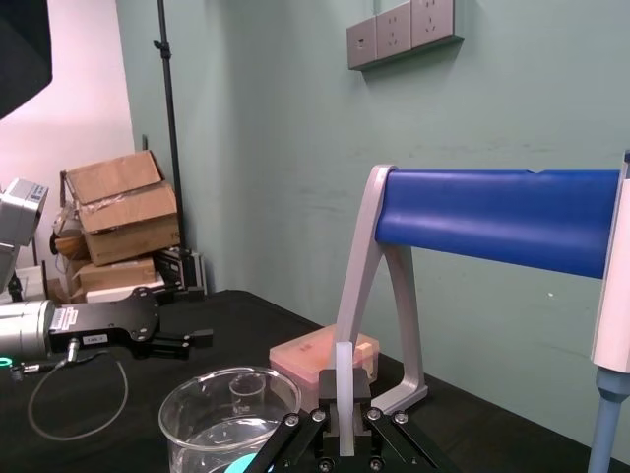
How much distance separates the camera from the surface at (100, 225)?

around 1598mm

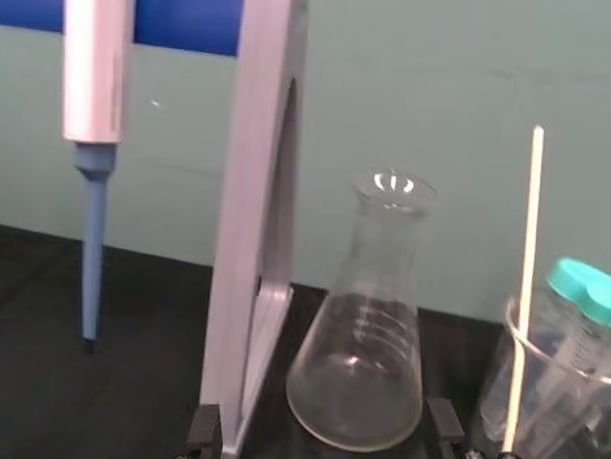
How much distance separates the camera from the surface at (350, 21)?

around 585mm

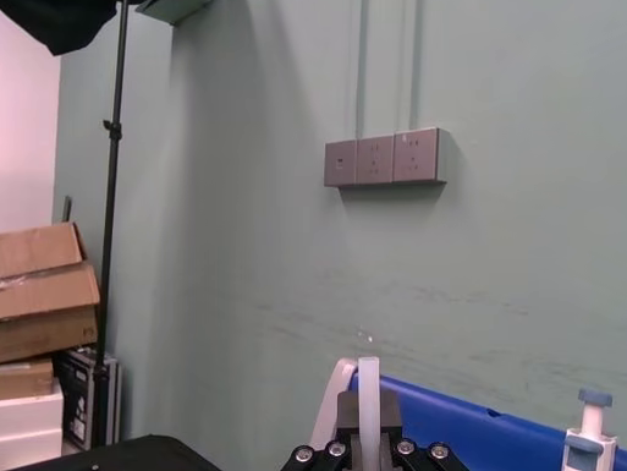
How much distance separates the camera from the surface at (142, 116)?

around 1685mm

